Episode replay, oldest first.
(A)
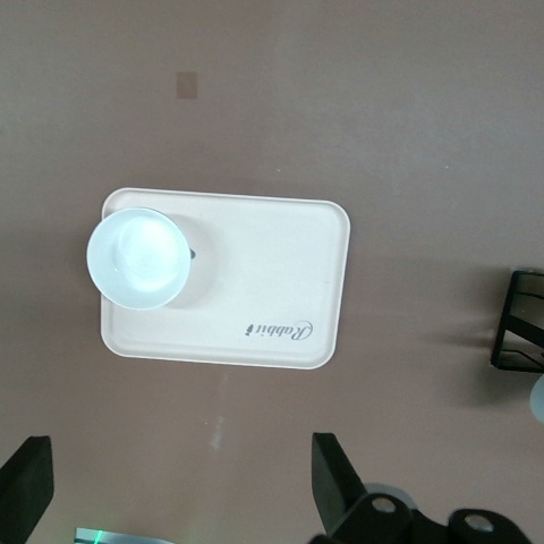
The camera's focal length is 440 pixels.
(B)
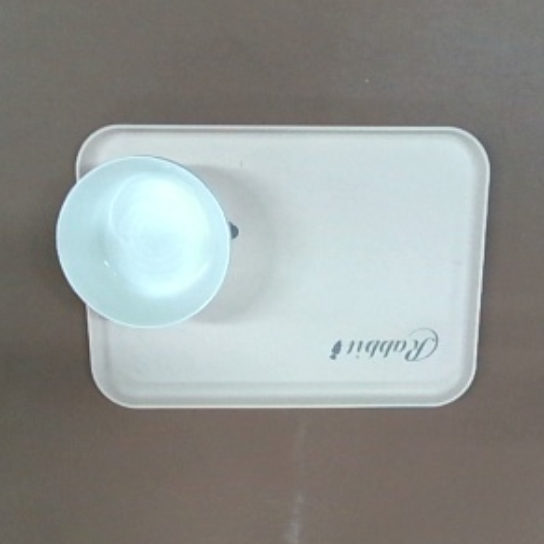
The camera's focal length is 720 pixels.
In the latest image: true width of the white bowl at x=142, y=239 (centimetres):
12
